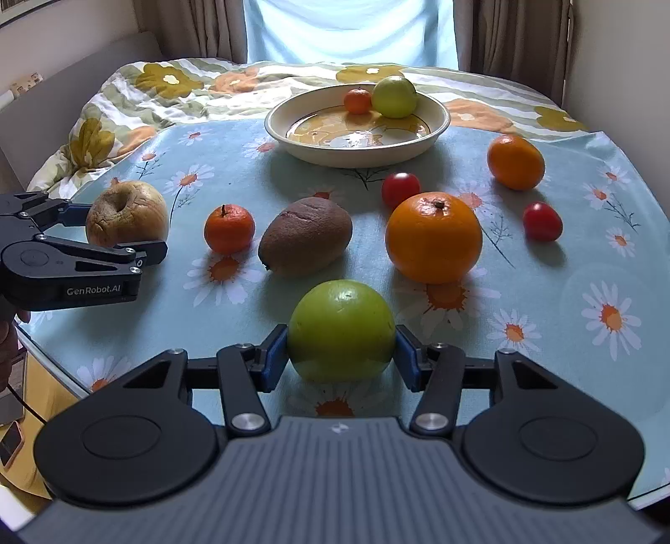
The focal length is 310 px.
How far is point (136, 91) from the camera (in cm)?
94.3
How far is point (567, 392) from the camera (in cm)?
5.6
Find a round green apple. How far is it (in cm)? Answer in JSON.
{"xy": [341, 330], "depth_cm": 11.4}
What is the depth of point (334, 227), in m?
0.194
